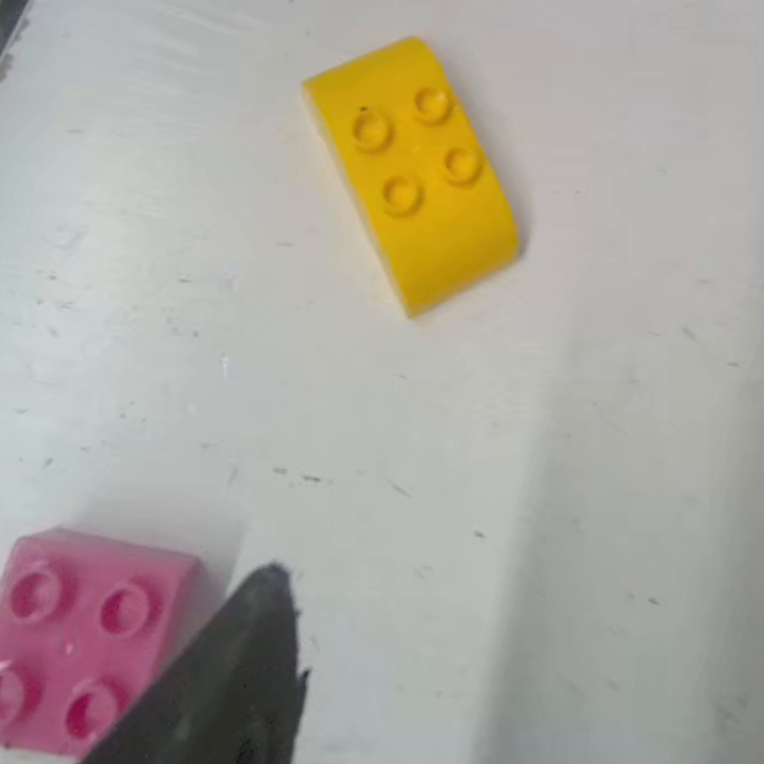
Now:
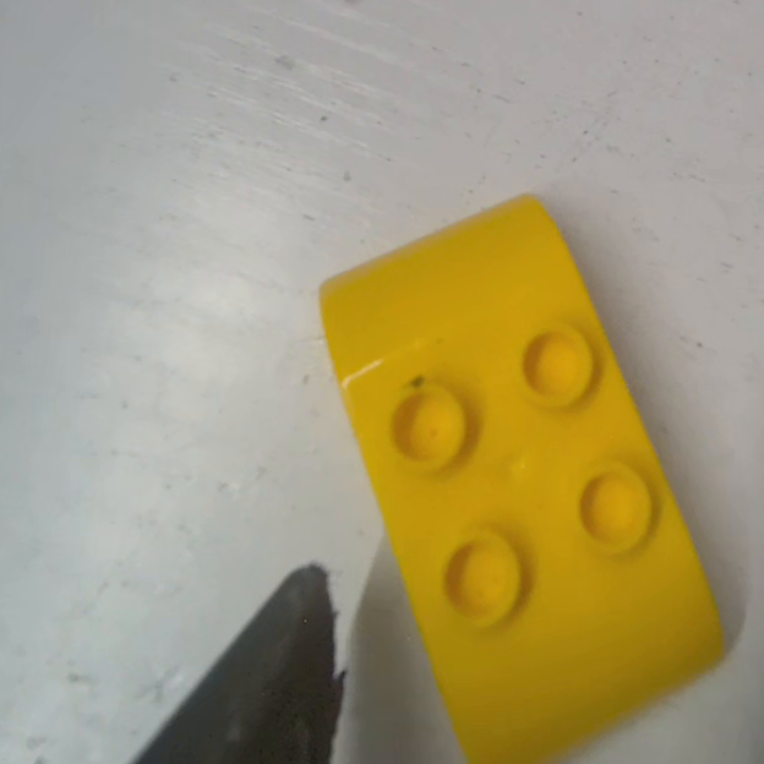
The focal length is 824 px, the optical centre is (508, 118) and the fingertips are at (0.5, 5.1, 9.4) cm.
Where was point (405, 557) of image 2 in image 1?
[361, 184]
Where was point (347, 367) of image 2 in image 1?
[324, 107]
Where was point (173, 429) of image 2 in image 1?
[217, 166]
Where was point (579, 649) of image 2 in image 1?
[449, 226]
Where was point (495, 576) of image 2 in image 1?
[406, 192]
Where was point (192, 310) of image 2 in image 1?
[220, 108]
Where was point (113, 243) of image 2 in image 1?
[171, 72]
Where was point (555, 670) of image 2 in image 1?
[438, 235]
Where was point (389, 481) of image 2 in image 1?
[351, 153]
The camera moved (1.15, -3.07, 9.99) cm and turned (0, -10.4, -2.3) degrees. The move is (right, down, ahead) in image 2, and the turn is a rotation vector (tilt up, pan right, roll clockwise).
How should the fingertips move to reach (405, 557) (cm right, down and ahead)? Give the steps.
Match in image 1: (361, 184)
Lens distortion: small
With the camera's turn undone = (361, 184) rotated by (0, 10.4, 2.3) degrees = (510, 180)
Disparity in y = 180 - 557 = -377 px
Pixels from centre = 180 - 118 = 62 px
Depth = (focal length · move down - pixels from centre · move ahead) / disparity = (824 · (-3.07) - 62 · 9.99) / (-377) = (-2529.68 - 619.38) / (-377) = -3149.06 / (-377) = 8.4 cm
Right of the camera ≈ -1.1 cm
Down from the camera ≈ 4.2 cm
From the fingertips = (right, down, depth) - fingertips = (-1.1, 4.2, 8.4) - (0.5, 5.1, 9.4) = (-1.6, -0.9, -1.0) cm
Would the fingertips close on that exact spot? maybe
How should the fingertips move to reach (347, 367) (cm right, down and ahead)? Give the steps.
Match in image 1: (324, 107)
Lens distortion: small
With the camera's turn undone = (324, 107) rotated by (0, 10.4, 2.3) degrees = (477, 103)
Disparity in y = 103 - 367 = -264 px
Pixels from centre = 103 - 118 = -15 px
Depth = (focal length · move down - pixels from centre · move ahead) / disparity = (824 · (-3.07) - (-15) · 9.99) / (-264) = (-2529.68 - (-149.85)) / (-264) = -2379.83 / (-264) = 9.0 cm
Right of the camera = (x - centre x) · depth / focal length = (347 - 508) · 9.0 / 824 = -1.8 cm
Down from the camera = (y - centre y) · depth / focal length = (367 - 118) · 9.0 / 824 = 2.7 cm
From the fingertips = (right, down, depth) - fingertips = (-1.8, 2.7, 9.0) - (0.5, 5.1, 9.4) = (-2.3, -2.4, -0.4) cm
Would the fingertips close on that exact spot? no
